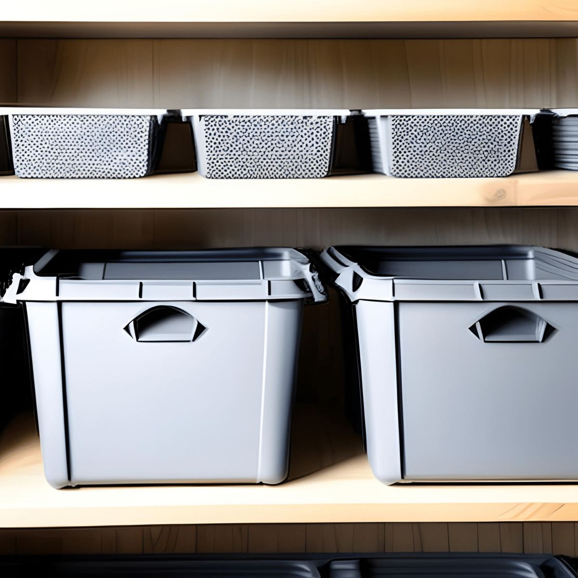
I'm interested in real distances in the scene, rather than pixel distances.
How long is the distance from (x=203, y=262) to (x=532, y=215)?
72 centimetres

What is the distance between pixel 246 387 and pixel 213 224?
514 mm

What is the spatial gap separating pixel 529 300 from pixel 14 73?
106cm

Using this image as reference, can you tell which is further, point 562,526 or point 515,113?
point 562,526

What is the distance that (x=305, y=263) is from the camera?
0.96 meters

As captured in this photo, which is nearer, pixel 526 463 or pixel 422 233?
pixel 526 463

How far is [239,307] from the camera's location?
0.80 m

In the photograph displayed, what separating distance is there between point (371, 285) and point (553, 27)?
62cm

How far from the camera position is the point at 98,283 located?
2.59 ft

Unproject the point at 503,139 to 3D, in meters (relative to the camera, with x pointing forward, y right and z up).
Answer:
(0.85, 0.31, 0.22)

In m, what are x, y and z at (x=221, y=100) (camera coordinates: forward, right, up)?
(1.20, -0.14, 0.39)

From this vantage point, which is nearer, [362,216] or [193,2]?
[193,2]

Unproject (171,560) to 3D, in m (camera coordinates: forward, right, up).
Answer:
(1.20, -0.24, -0.56)

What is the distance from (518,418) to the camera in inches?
32.4

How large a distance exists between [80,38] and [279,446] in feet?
2.94

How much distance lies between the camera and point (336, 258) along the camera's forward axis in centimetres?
101

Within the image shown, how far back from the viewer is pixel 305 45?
1.19 m

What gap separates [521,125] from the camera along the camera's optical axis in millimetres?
856

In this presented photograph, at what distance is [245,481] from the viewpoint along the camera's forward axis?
2.77 feet

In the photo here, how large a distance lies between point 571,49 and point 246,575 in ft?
4.11

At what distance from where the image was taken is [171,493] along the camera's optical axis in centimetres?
83
